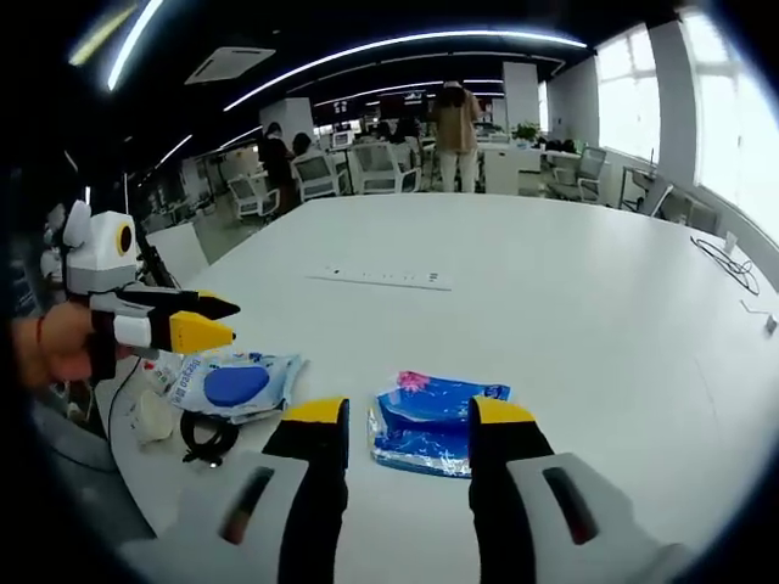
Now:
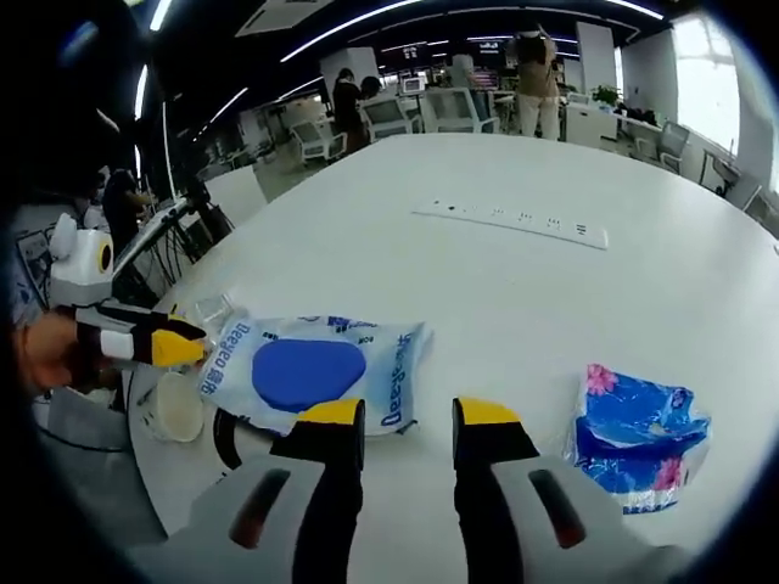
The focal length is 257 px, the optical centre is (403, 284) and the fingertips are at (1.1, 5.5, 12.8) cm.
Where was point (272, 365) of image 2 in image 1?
[216, 383]
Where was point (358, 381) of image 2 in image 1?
[263, 388]
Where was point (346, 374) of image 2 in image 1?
[257, 384]
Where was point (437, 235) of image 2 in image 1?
[321, 294]
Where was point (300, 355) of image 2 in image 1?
[232, 376]
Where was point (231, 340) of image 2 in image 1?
[189, 369]
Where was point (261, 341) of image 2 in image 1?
[208, 370]
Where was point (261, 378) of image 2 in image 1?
[210, 391]
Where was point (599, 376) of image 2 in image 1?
[412, 379]
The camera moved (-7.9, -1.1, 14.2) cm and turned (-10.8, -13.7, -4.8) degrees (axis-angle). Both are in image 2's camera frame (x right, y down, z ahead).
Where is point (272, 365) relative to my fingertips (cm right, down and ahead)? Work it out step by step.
Same point in image 1: (216, 383)
Lens distortion: too large to triangulate
Depth by eye: about 19.8 cm
Right of the camera: about -11.6 cm
Down from the camera: about 7.2 cm
Offset = (right, down, depth) - fingertips = (-11.6, 7.2, 19.8) - (1.1, 5.5, 12.8) = (-12.7, 1.7, 7.0) cm
Is that point where the fingertips would close? no
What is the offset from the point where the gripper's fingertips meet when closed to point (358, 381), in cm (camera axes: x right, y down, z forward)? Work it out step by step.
Same point in image 1: (263, 388)
Lens distortion: too large to triangulate
Depth by eye: about 18.8 cm
Right of the camera: about -3.5 cm
Down from the camera: about 7.6 cm
Offset = (right, down, depth) - fingertips = (-3.5, 7.6, 18.8) - (1.1, 5.5, 12.8) = (-4.6, 2.1, 6.0) cm
Is that point where the fingertips would close? no
